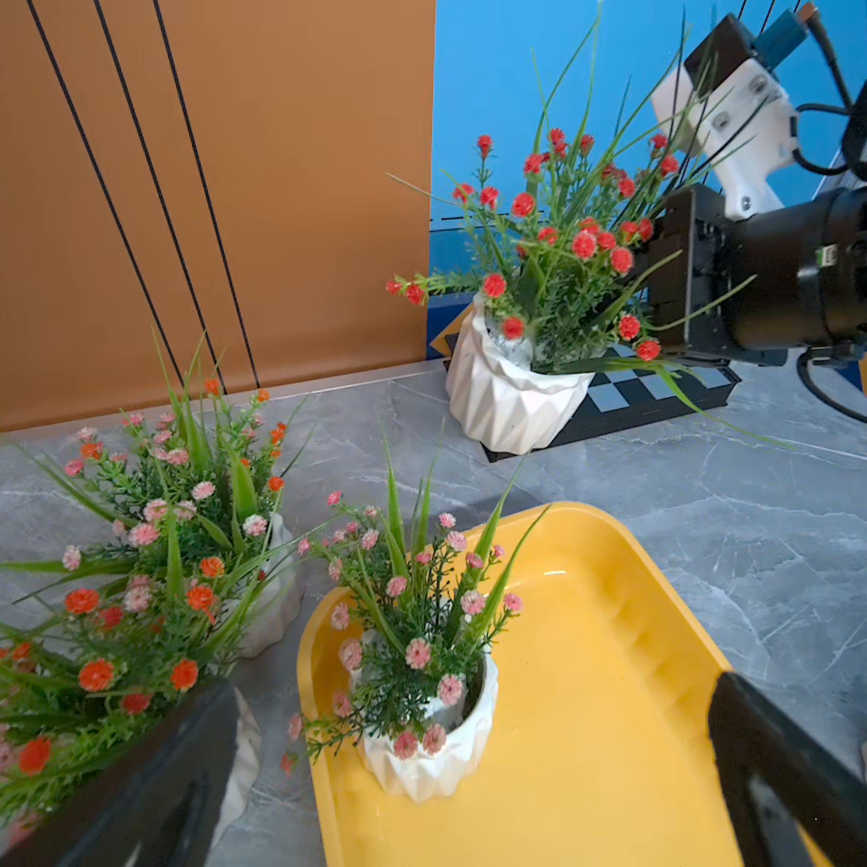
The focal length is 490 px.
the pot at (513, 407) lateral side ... right
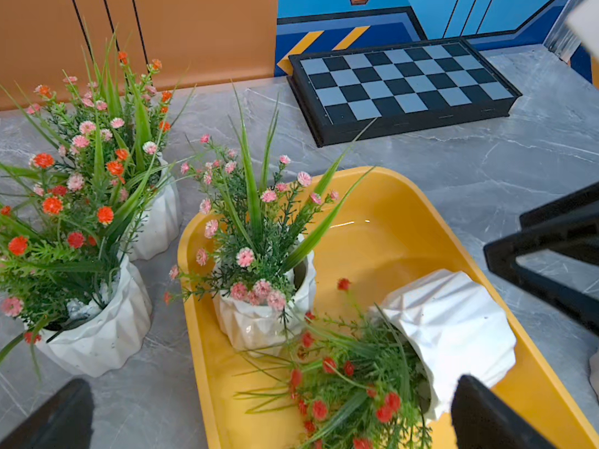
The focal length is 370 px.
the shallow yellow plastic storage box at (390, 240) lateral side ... right
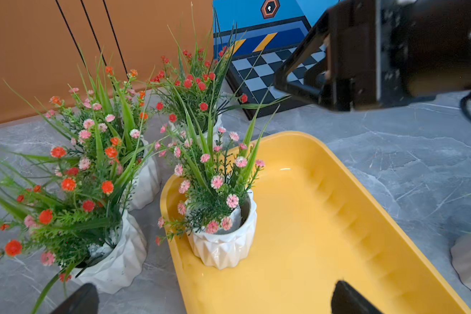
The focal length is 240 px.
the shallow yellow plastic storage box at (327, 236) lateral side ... right
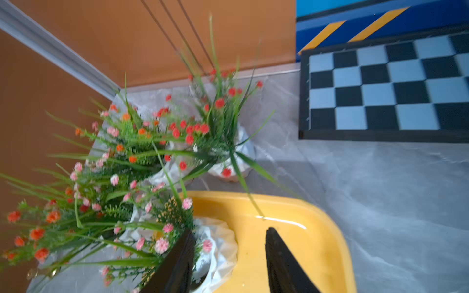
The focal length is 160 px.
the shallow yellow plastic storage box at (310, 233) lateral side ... right
